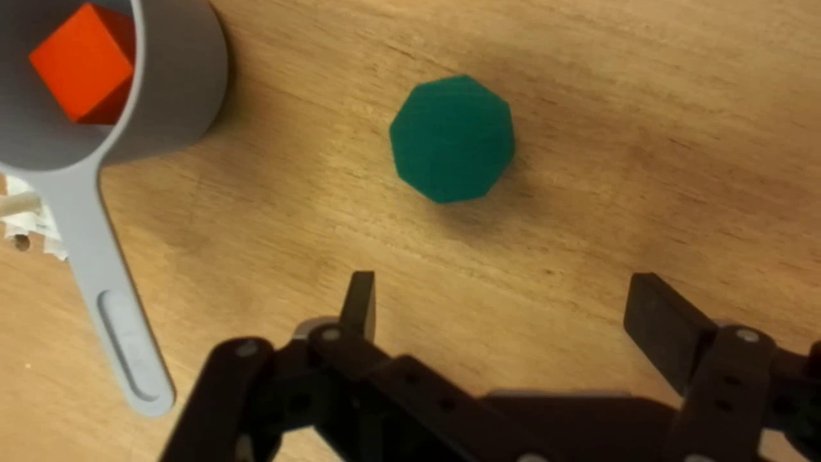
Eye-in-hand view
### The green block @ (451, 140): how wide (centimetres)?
My estimate is 3.7 cm.

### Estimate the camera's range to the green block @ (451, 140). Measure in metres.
0.140 m from the camera.

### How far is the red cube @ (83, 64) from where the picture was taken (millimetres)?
The depth is 163 mm.

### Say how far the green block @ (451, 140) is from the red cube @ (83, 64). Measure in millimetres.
They're about 131 mm apart.

